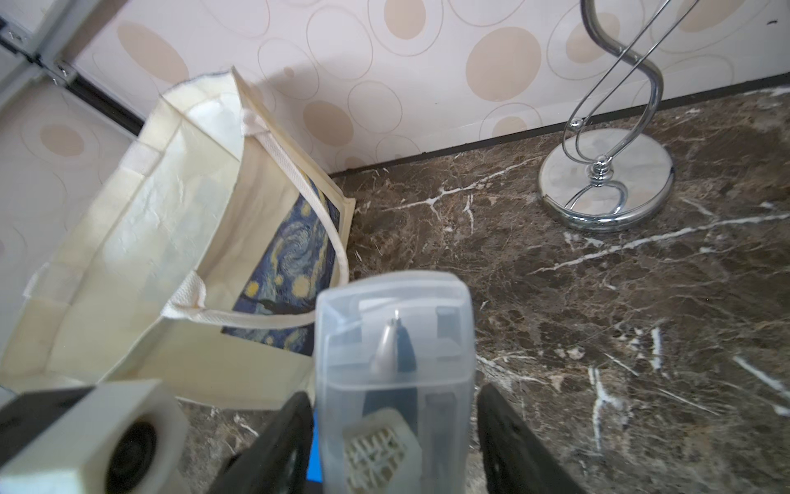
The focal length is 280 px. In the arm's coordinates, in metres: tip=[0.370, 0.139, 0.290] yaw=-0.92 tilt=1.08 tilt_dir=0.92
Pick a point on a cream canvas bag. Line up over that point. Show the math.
Cream canvas bag: pixel (128, 257)
Going straight down, the gripper lands at: (505, 422)
Offset right in the picture ≈ -0.396 m
Offset up in the picture ≈ 0.162 m
Picture right, in the arm's axes = (cos(yaw), sin(yaw)) = (cos(-0.92), sin(-0.92)) = (0.606, -0.796)
Picture up, in the arm's axes = (-sin(yaw), cos(yaw)) = (0.796, 0.606)
Move = offset right * picture right + offset up * picture up = -0.396 * (0.606, -0.796) + 0.162 * (0.796, 0.606) = (-0.111, 0.413) m
New position = tip + move = (0.370, 0.139) + (-0.111, 0.413) = (0.259, 0.552) m
Length of the move = sqrt((-0.111)^2 + 0.413^2) = 0.428 m
Lined up to begin with (within 0.02 m)? 0.428 >= 0.02, so no
